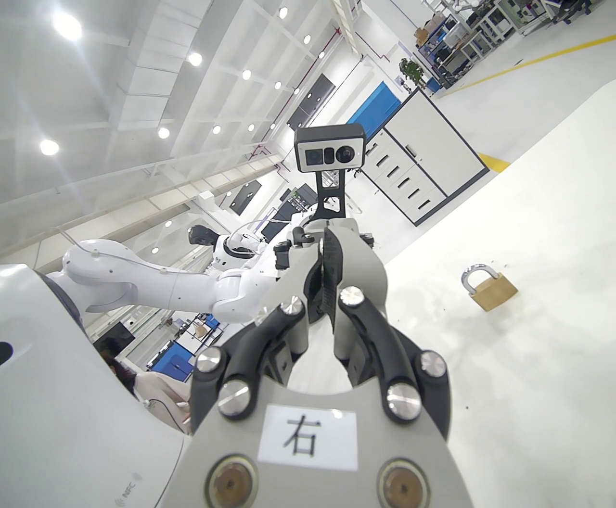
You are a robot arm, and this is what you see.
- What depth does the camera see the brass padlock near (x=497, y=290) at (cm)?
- Approximately 26.7 centimeters.
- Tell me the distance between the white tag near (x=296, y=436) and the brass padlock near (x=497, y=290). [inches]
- Around 12.2 inches.
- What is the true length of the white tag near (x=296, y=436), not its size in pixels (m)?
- Around 0.022 meters, longest side.
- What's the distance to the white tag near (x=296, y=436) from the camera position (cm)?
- 5.2 centimeters or so.
